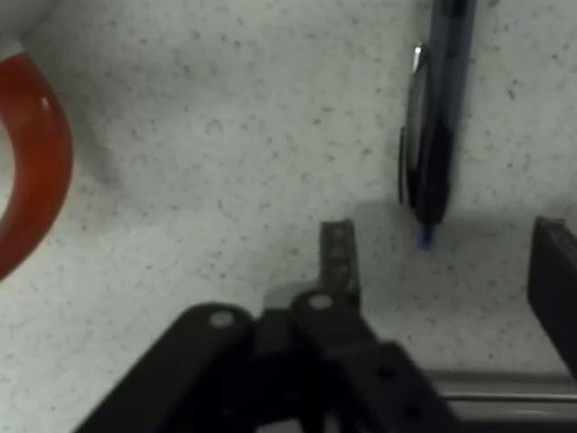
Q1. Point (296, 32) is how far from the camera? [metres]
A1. approx. 0.164 metres

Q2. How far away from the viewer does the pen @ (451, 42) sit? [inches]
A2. approx. 6.2 inches

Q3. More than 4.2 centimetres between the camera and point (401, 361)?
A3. yes

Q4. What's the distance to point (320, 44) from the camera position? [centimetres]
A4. approx. 16.5 centimetres

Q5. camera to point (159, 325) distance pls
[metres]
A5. approx. 0.218 metres

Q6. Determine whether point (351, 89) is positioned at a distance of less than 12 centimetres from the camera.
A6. no

